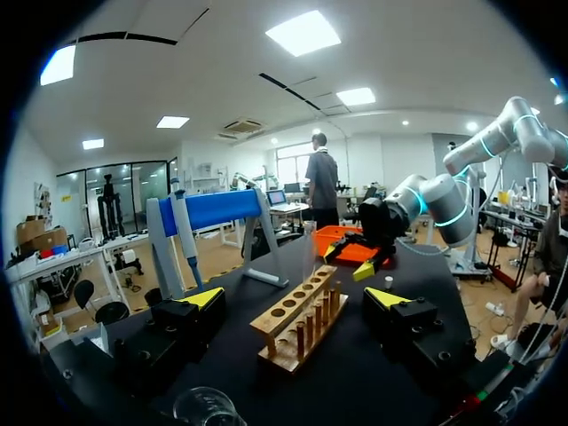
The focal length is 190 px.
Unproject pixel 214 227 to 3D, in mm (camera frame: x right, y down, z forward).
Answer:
(-2043, 140, 4591)

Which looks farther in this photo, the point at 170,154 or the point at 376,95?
the point at 170,154

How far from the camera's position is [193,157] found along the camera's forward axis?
4241mm

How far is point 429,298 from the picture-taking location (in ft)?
1.15

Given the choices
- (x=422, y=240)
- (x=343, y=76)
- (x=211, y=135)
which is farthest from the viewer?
(x=211, y=135)

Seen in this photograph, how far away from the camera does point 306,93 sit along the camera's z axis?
2.62m

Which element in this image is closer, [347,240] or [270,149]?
[347,240]

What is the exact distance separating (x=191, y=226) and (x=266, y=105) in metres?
3.48

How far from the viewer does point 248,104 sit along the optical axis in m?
2.85

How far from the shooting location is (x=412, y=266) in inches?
20.92

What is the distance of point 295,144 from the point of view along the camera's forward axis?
592.7cm

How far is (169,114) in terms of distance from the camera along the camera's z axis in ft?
8.01

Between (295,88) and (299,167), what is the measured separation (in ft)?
12.05

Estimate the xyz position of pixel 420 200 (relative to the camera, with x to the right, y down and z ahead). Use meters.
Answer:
(0.331, -0.058, 0.410)

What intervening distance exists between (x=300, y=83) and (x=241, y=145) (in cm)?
361.8

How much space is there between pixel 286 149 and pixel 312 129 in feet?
6.47

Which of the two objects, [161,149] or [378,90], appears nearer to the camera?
[378,90]

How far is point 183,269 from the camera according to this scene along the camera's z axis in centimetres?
237.4

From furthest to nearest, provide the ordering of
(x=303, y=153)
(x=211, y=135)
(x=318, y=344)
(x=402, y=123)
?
(x=303, y=153), (x=211, y=135), (x=402, y=123), (x=318, y=344)

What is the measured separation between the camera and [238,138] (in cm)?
469.4

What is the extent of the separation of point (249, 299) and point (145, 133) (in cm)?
455.9

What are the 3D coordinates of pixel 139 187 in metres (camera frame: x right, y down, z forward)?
(-4.478, -1.010, 4.082)

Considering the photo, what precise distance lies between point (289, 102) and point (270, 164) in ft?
11.61
